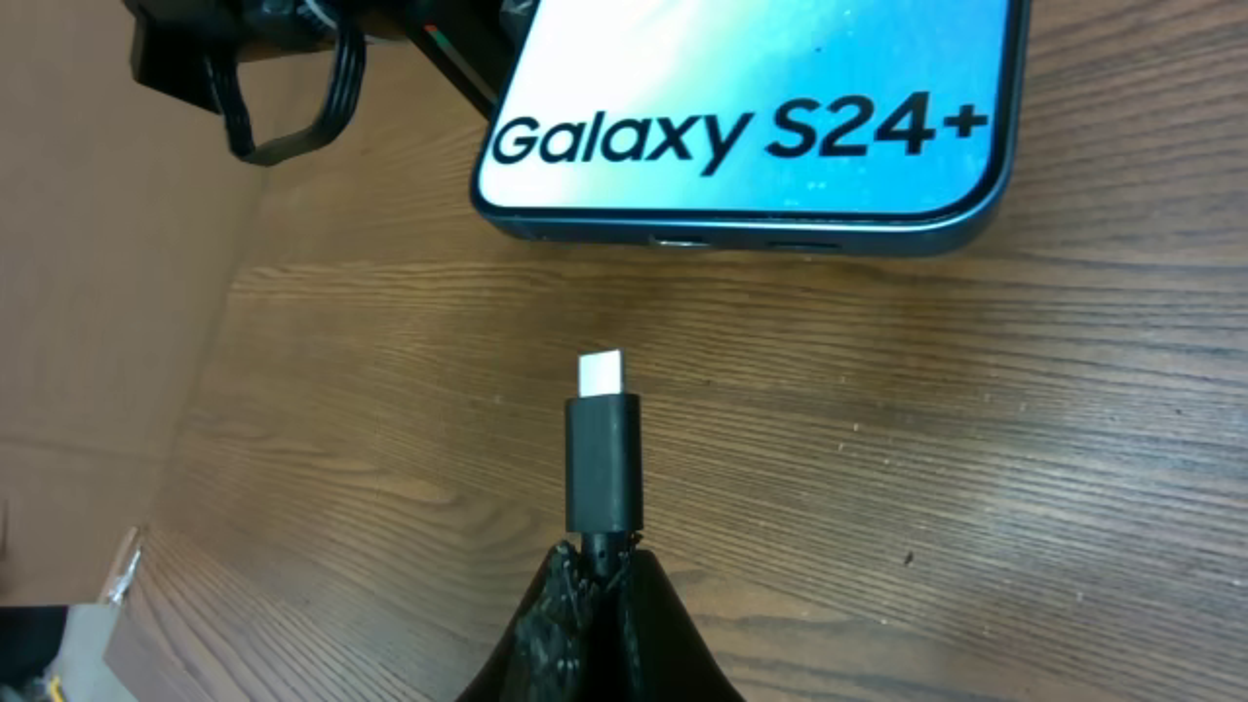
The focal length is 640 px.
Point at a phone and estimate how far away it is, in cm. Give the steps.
Position in the image: (743, 123)
Endpoints: (490, 127), (1014, 127)
Size in pixels = 1014 - 490 = 524 px
True size ≈ 7.4 cm
Depth = focal length * true size / size in pixels = 640 * 7.4 / 524 = 9.0 cm
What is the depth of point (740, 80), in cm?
8.6
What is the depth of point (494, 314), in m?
0.440
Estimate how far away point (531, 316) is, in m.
0.417
